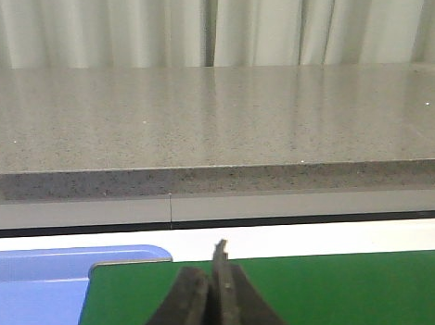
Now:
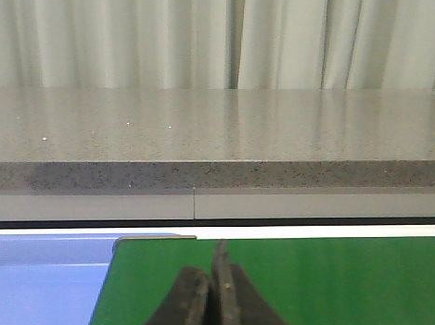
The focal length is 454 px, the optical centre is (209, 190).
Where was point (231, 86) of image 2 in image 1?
[207, 62]
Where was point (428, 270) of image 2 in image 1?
[395, 292]
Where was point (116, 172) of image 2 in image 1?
[90, 181]
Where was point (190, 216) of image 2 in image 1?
[167, 218]
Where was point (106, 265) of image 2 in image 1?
[85, 284]
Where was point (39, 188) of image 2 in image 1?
[12, 198]
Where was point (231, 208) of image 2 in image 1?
[208, 211]
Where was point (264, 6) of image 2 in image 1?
out of view
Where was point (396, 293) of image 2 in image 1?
[363, 321]
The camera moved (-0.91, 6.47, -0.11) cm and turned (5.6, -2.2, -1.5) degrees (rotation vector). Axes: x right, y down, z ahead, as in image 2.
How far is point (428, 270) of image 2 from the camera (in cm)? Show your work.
Same point in image 1: (395, 292)
Lens distortion: small
Corrected for the turn = (395, 292) rotated by (-5.6, 2.2, 1.5) degrees = (418, 347)
Disparity in y = 347 − 270 = 77 px
Pixels from centre = 347 − 190 = 157 px
Depth = (focal length × move down − pixels from centre × move ahead) ÷ disparity = (454 × 6.47 − 157 × (-0.11)) ÷ 77 = (2937.38 − (-17.27)) ÷ 77 = 2954.65 ÷ 77 = 38.4 cm
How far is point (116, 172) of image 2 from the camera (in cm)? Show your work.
Same point in image 1: (90, 181)
Lens distortion: small
Corrected for the turn = (90, 181) rotated by (-5.6, 2.2, 1.5) degrees = (108, 222)
Disparity in y = 222 − 172 = 50 px
Pixels from centre = 222 − 190 = 32 px
Depth = (focal length × move down − pixels from centre × move ahead) ÷ disparity = (454 × 6.47 − 32 × (-0.11)) ÷ 50 = (2937.38 − (-3.52)) ÷ 50 = 2940.9 ÷ 50 = 58.8 cm
